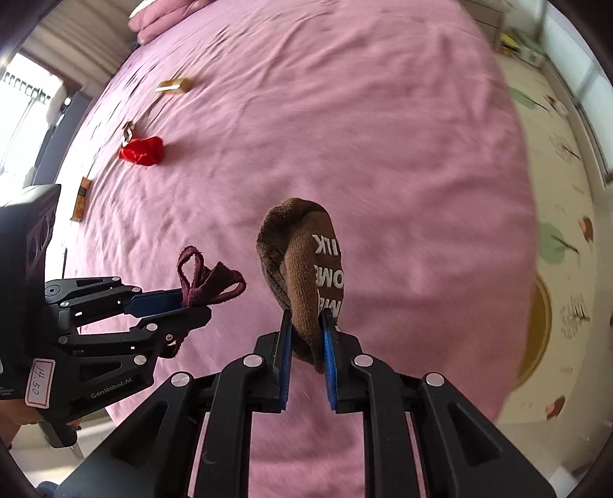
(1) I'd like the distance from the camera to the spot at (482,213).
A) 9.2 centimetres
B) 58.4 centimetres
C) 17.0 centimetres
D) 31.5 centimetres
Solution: C) 17.0 centimetres
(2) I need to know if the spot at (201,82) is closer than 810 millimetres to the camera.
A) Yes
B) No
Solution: A) Yes
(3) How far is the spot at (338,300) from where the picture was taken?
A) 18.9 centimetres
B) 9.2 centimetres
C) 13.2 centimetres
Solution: C) 13.2 centimetres
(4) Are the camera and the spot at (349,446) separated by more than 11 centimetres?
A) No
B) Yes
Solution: B) Yes
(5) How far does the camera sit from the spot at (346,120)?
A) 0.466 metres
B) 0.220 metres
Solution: B) 0.220 metres
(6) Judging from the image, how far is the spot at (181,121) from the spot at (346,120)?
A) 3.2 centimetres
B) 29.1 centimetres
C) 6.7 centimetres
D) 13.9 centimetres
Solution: B) 29.1 centimetres
